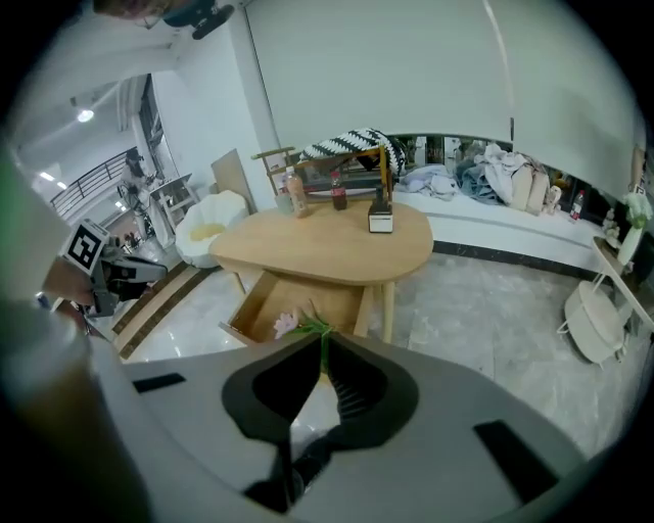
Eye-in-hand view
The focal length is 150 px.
camera depth of pixel (364, 294) (m): 0.34
pixel (455, 214) camera depth (m): 0.74
sensor-to-pixel (387, 300) distance (m): 0.41
pixel (298, 188) distance to camera (m): 0.59
pixel (267, 276) camera distance (m): 0.49
